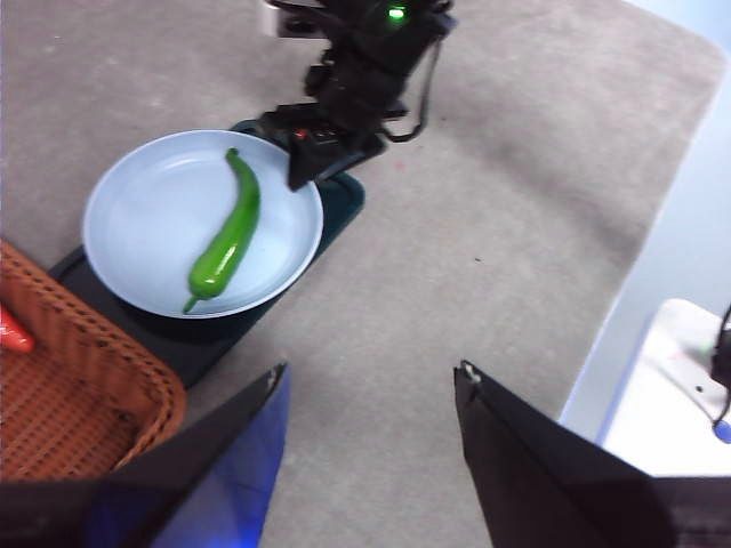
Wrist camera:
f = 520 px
Tell the distance of the fingers tips to the plate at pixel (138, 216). I need it in millimetres. Answer in JSON.
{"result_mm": 404}
Is the pepper on the left or right of the gripper as seen in the photo? Answer in JSON.
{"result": "left"}
Advance the TCP 620 millimeters along its approach direction: would it remain short of the pepper? Answer in JSON.
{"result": false}
